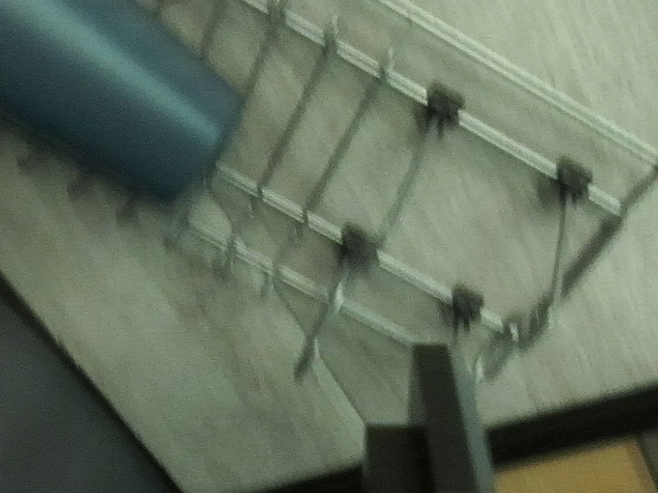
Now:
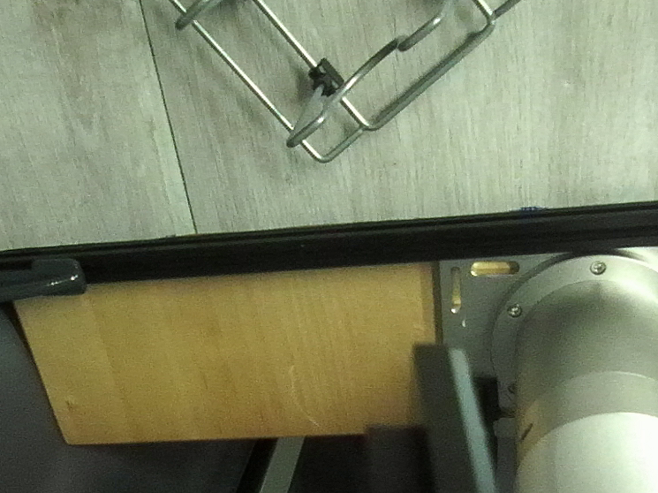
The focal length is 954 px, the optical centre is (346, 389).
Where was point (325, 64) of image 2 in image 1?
[460, 290]
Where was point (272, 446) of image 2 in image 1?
out of view
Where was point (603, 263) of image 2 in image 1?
out of view
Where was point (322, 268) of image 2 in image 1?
[518, 465]
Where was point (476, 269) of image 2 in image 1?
out of view
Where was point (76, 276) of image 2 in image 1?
out of view
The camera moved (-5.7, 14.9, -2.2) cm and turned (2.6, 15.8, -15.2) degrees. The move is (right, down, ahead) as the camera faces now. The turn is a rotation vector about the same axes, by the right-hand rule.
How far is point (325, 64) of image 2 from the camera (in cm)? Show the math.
In image 1: (460, 290)
Lens distortion: small
Corrected for the turn = (460, 290) rotated by (-2.6, -15.8, 15.2) degrees = (215, 332)
Disparity in y = 332 - 64 = 268 px
Pixels from centre = 332 - 389 = -57 px
Depth = (focal length · move down - pixels from centre · move ahead) / disparity = (954 · 14.9 - (-57) · (-2.2)) / 268 = (14214.6 - 125.4) / 268 = 14089.2 / 268 = 52.6 cm
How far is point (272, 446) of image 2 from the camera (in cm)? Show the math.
In image 1: out of view, so can't triangulate
Estimated depth ≈ 102.8 cm
